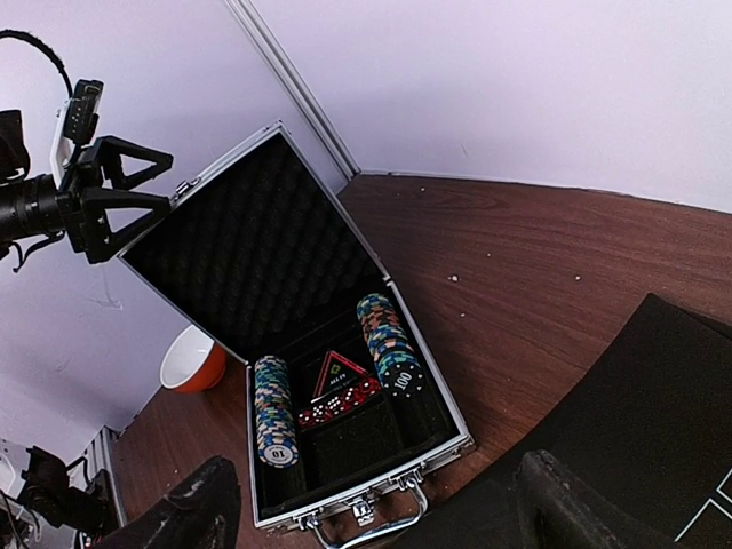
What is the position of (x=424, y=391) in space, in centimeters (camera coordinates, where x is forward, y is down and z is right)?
(33.5, 10.7, 4.8)

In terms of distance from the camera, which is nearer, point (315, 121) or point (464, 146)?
point (464, 146)

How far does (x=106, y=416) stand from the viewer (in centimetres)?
58.8

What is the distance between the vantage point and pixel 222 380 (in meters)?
0.507

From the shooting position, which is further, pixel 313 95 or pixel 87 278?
pixel 313 95

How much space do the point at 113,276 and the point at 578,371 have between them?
67.7 cm

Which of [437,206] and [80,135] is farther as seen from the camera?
[437,206]

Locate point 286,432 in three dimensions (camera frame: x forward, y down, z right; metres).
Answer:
(0.346, 0.155, -0.082)

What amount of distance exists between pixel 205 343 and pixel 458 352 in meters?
0.368

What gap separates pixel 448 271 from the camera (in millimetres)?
442

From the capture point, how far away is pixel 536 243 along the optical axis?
403mm

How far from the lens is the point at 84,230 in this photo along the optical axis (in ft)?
0.852

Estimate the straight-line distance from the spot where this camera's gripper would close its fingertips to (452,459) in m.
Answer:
0.220

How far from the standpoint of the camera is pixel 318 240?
389 mm

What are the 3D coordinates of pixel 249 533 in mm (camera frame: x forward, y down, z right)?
(314, 261, -121)

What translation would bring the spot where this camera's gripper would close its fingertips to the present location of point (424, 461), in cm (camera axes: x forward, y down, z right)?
(17.6, 8.9, 3.9)

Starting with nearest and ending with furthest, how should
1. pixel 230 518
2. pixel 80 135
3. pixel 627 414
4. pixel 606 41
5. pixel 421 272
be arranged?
pixel 230 518, pixel 627 414, pixel 80 135, pixel 606 41, pixel 421 272

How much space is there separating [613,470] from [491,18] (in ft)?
1.431

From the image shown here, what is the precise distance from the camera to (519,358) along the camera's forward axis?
321 millimetres

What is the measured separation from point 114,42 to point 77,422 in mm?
681

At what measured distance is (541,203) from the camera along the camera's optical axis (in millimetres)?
442

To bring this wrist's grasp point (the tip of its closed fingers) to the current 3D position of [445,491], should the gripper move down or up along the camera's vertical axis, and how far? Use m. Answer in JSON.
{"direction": "down", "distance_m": 0.119}

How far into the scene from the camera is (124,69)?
48.8 centimetres

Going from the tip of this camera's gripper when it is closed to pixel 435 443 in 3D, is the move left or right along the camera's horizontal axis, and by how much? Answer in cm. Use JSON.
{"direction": "right", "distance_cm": 4.6}

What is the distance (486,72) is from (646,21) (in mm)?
207

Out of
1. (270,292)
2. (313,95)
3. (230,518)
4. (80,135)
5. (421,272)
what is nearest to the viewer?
(230,518)

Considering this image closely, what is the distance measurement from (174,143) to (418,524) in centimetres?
64.5
